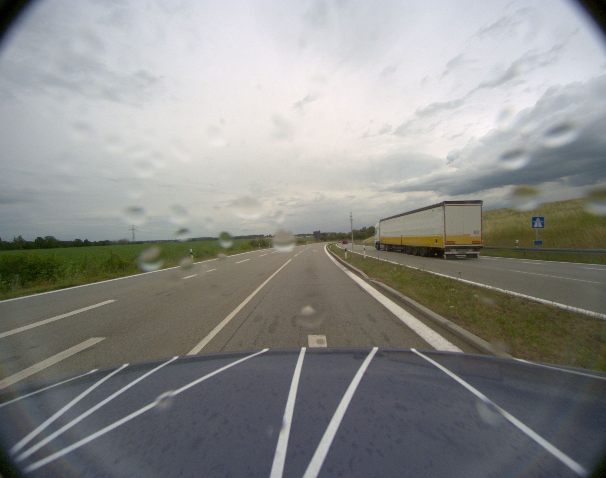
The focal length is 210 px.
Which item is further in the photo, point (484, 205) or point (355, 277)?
point (484, 205)

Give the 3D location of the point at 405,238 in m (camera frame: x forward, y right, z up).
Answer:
(20.41, 9.76, 0.29)

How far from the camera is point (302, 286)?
758 cm

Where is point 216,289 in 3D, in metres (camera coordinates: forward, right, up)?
(7.31, -3.01, -1.64)

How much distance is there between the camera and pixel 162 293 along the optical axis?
678cm

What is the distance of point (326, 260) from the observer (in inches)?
647

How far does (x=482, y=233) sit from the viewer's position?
13.4m

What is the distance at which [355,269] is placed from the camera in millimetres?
10708

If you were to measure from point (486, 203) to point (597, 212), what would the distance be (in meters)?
22.3

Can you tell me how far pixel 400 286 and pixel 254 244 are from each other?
37.1 meters

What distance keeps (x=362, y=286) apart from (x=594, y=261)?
51.3ft

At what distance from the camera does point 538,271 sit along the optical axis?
9775mm

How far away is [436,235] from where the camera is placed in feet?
50.6

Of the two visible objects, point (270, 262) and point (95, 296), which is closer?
point (95, 296)

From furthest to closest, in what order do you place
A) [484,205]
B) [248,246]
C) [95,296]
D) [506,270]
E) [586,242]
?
[248,246]
[586,242]
[484,205]
[506,270]
[95,296]

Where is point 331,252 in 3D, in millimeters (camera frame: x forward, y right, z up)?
(24250, 3152, -1306)

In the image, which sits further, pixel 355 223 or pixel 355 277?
pixel 355 223

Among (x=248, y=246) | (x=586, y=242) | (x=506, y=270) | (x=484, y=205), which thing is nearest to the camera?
(x=506, y=270)

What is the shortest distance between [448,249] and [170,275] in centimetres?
1690

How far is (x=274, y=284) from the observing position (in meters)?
7.90

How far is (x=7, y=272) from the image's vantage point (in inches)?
370

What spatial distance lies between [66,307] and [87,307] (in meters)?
0.75

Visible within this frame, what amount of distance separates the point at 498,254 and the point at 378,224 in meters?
13.2
